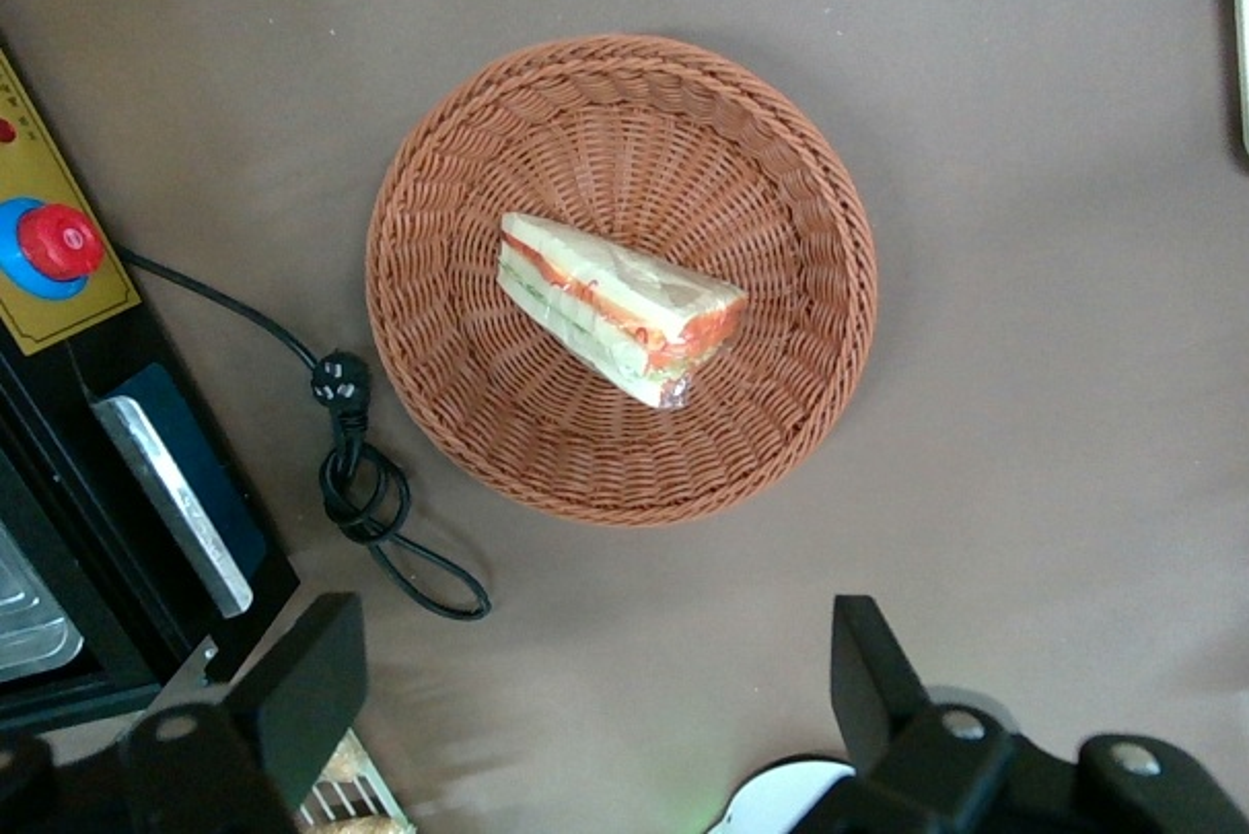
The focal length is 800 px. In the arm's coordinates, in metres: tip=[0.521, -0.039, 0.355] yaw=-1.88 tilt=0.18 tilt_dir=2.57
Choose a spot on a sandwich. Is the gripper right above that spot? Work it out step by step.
Sandwich: pixel (618, 303)
Spot straight below the gripper: (659, 282)
Offset right in the picture ~ -0.021 m
Offset up in the picture ~ -0.008 m
Picture right, in the arm's axes = (cos(yaw), sin(yaw)) = (cos(-1.88), sin(-1.88)) = (-0.304, -0.953)
Picture up, in the arm's axes = (-sin(yaw), cos(yaw)) = (0.953, -0.304)
Move = offset right * picture right + offset up * picture up = -0.021 * (-0.304, -0.953) + (-0.008) * (0.953, -0.304) = (-0.001, 0.022) m
New position = tip + move = (0.521, -0.039) + (-0.001, 0.022) = (0.520, -0.017) m
Distance to move = sqrt((-0.001)**2 + 0.022**2) = 0.022 m
Lined up (within 0.02 m)? 0.022 >= 0.02, so no
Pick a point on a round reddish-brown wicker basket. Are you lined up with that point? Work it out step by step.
Round reddish-brown wicker basket: pixel (443, 217)
Spot straight below the gripper: (659, 282)
Offset right in the picture ~ -0.132 m
Offset up in the picture ~ 0.022 m
Picture right, in the arm's axes = (cos(yaw), sin(yaw)) = (cos(-1.88), sin(-1.88)) = (-0.304, -0.953)
Picture up, in the arm's axes = (-sin(yaw), cos(yaw)) = (0.953, -0.304)
Move = offset right * picture right + offset up * picture up = -0.132 * (-0.304, -0.953) + 0.022 * (0.953, -0.304) = (0.061, 0.119) m
New position = tip + move = (0.521, -0.039) + (0.061, 0.119) = (0.582, 0.080) m
Distance to move = sqrt(0.061**2 + 0.119**2) = 0.134 m
Lined up (within 0.02 m)? 0.134 >= 0.02, so no
